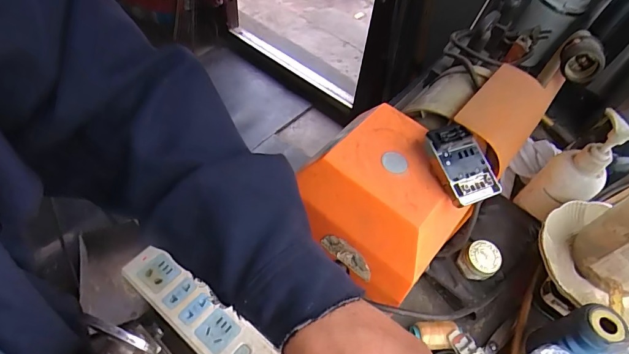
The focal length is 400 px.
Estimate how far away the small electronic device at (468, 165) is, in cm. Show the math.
Edges: (440, 127), (480, 201)
True span ≈ 7.5 cm
Span in pixels = √((480 - 440)² + (201 - 127)²) = 84 px
Distance = focal length · true span / span in pixels = 400 · 7.5 / 84 = 35.7 cm
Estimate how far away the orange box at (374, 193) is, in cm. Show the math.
Edges: (319, 151), (426, 269)
True span ≈ 15.3 cm
Span in pixels = √((426 - 319)² + (269 - 151)²) = 159 px
Distance = focal length · true span / span in pixels = 400 · 15.3 / 159 = 38.5 cm
